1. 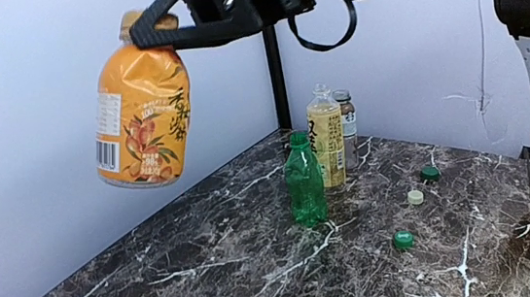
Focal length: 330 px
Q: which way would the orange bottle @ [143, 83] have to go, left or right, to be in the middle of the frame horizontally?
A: right
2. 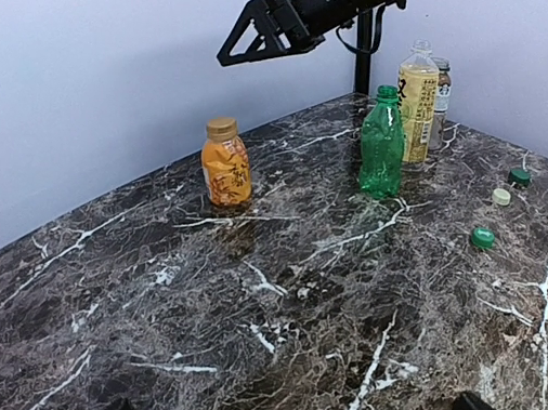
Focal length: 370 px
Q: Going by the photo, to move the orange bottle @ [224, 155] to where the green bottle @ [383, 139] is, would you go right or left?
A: right
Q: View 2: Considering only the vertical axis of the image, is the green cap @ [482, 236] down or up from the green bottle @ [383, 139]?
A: down
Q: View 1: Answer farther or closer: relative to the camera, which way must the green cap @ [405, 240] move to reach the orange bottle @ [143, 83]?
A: closer
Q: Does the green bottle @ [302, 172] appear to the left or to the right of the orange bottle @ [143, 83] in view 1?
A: right
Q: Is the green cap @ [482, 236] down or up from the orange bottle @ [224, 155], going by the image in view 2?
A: down
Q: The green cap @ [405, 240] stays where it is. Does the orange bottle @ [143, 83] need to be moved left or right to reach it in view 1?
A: right
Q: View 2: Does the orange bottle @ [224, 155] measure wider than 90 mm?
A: no
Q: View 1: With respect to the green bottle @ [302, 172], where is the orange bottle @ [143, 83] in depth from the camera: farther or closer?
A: closer
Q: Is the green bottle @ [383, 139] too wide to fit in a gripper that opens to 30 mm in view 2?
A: yes
